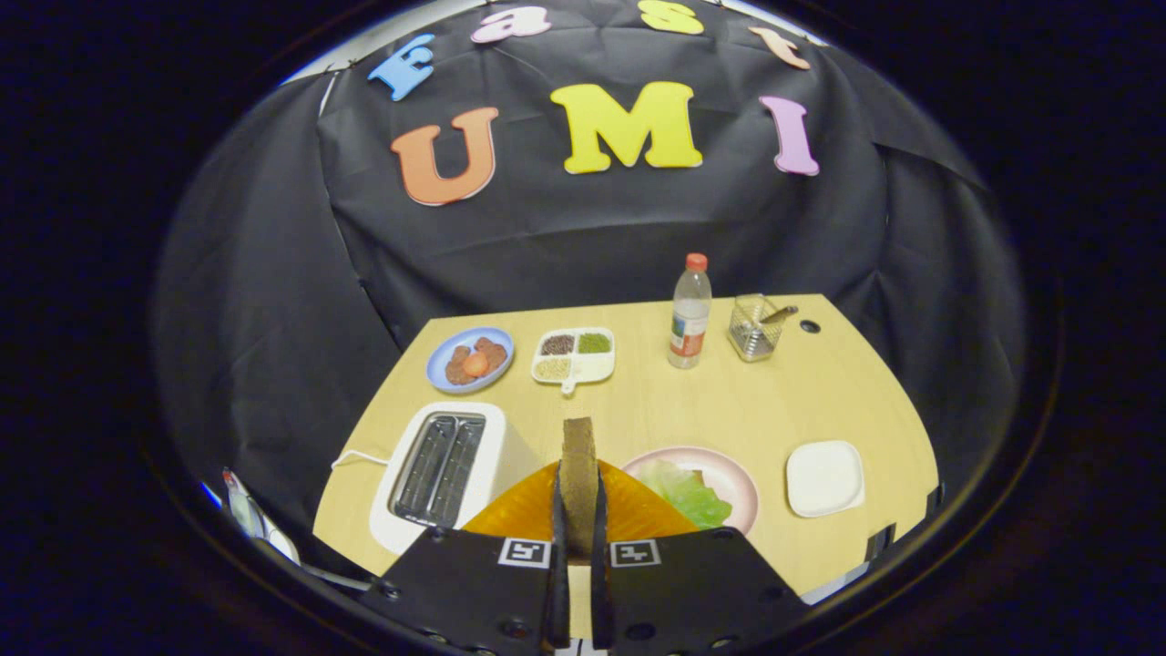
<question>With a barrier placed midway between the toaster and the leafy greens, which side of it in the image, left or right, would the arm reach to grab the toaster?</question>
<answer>Left.</answer>
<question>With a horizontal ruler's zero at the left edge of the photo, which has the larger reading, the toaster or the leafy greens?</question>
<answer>The leafy greens.</answer>
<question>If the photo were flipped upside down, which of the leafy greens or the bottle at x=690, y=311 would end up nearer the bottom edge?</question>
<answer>The bottle.</answer>
